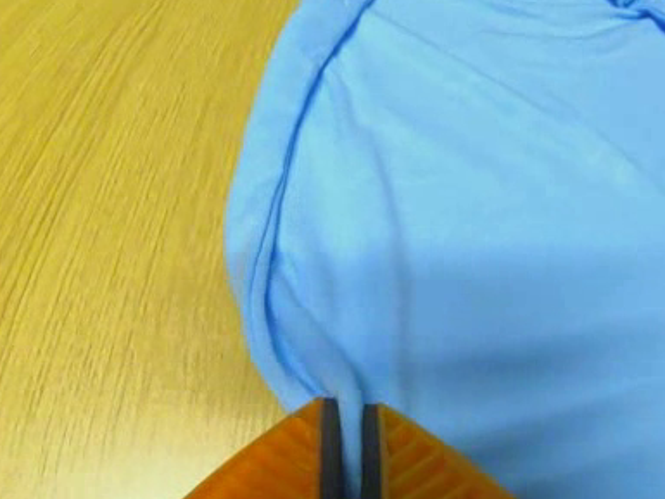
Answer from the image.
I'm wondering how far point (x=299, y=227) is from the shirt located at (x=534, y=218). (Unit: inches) 3.8 inches
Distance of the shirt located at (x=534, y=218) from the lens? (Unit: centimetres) 21.5 centimetres from the camera.
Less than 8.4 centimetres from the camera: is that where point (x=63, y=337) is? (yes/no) no
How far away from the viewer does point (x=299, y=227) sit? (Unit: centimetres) Its depth is about 20.6 centimetres.
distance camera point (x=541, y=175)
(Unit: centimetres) 22.9 centimetres or so.
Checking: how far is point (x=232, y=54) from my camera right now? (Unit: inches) I'd estimate 10.4 inches.
